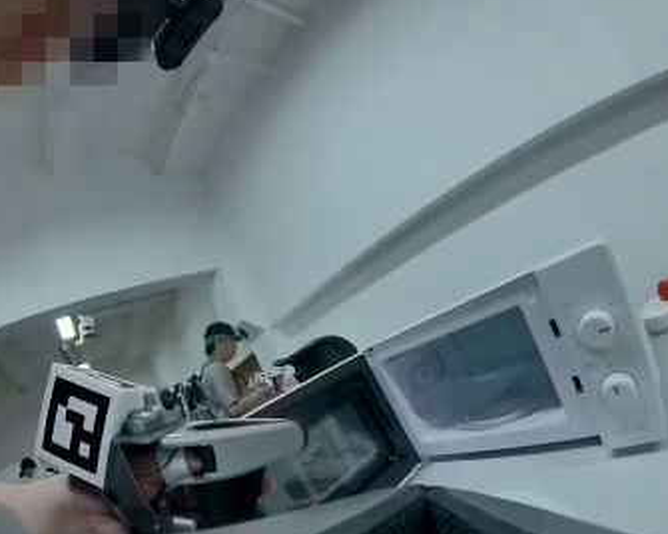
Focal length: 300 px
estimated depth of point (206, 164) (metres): 3.06
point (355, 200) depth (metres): 1.80
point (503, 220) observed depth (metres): 1.31
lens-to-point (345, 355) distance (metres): 0.96
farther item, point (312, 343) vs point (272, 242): point (272, 242)
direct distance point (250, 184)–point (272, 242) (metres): 0.52
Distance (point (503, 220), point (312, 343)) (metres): 1.05
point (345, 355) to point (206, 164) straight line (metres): 2.77
